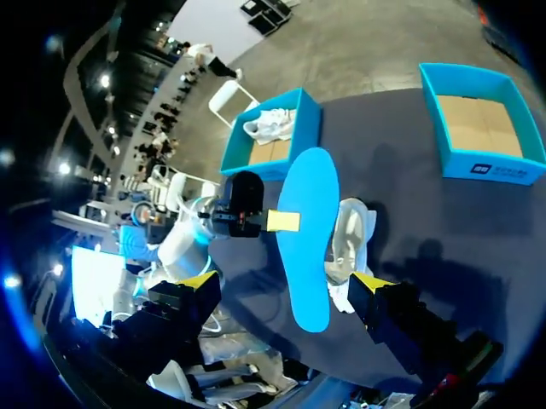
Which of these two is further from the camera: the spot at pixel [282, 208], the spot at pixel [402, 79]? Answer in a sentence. I think the spot at pixel [402, 79].
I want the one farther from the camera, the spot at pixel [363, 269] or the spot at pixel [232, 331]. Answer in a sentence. The spot at pixel [232, 331] is further.
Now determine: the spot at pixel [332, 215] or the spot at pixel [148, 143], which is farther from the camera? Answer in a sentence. That's the spot at pixel [148, 143].
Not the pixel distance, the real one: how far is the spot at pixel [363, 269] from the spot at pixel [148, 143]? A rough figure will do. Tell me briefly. Around 7.06 metres.
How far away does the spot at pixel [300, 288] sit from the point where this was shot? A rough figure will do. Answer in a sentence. It's roughly 0.22 metres from the lens.
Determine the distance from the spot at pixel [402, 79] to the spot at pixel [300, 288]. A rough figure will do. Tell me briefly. Looks like 1.94 metres.
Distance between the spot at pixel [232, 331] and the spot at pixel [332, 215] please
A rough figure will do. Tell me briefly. Around 1.27 metres.
